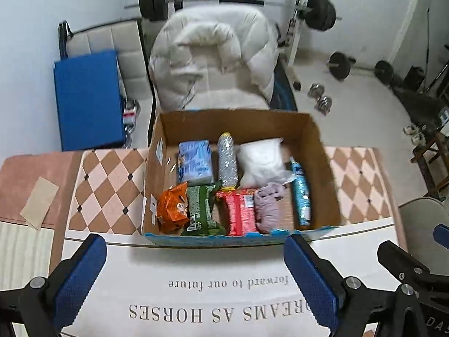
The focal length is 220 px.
Which way do you tap the green pack at (201, 210), right or left in this view, to close the gap between it and the light-blue pouch?
Answer:
right
Seen from the camera, does reaching the silver roll from its right put the hand between the light-blue pouch and the silver roll?
Answer:
yes
Stitching this image onto the right end of a panorama, would the open cardboard box at (318, 156) sit nearer the stitch line than the far edge?
Answer:
no
